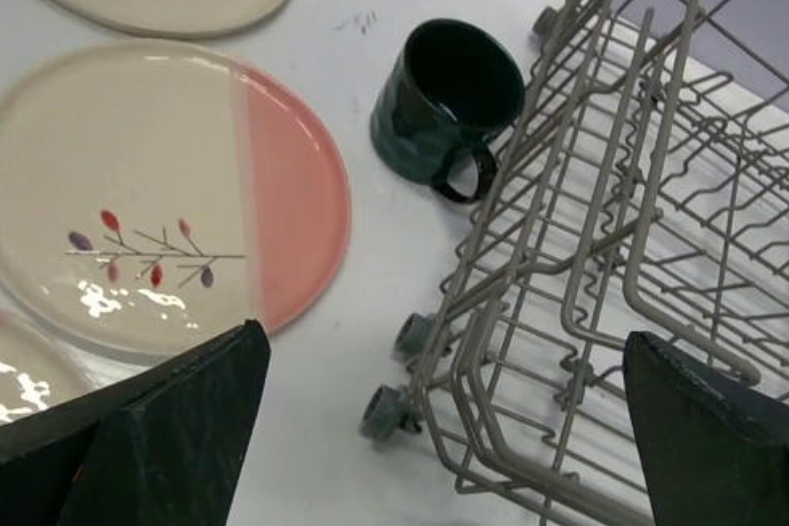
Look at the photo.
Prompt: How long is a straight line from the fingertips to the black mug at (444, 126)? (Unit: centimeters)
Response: 27.7

